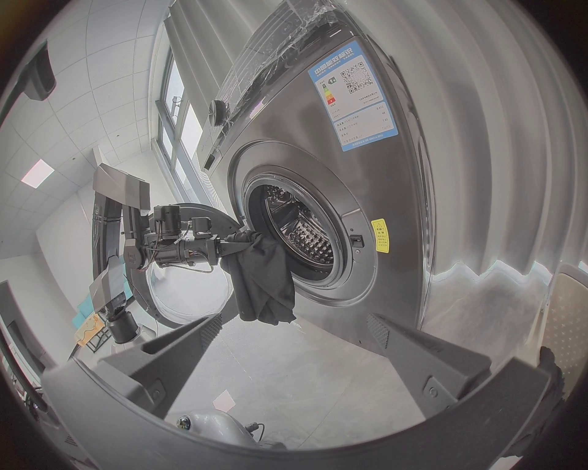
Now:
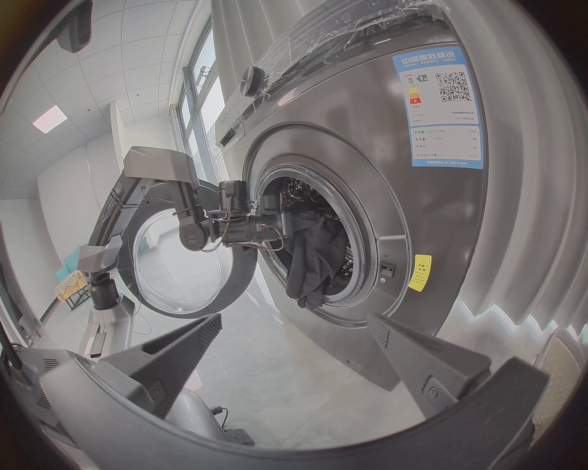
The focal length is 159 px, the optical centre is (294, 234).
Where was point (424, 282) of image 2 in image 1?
[387, 243]
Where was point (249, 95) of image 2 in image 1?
[217, 124]
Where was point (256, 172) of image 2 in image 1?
[239, 187]
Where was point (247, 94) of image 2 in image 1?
[216, 124]
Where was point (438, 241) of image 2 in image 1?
[384, 204]
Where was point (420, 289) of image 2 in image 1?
[387, 250]
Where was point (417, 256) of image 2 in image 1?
[373, 222]
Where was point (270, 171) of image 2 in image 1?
[249, 183]
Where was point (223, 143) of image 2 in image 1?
[207, 167]
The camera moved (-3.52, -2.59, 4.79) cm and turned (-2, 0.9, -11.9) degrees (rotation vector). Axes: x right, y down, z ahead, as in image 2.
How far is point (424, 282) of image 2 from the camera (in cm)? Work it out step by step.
Match in image 1: (387, 243)
Lens distortion: too large to triangulate
Depth ~ 15.5 cm
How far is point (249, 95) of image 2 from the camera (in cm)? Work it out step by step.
Match in image 1: (217, 124)
Lens distortion: too large to triangulate
Depth ~ 22.4 cm
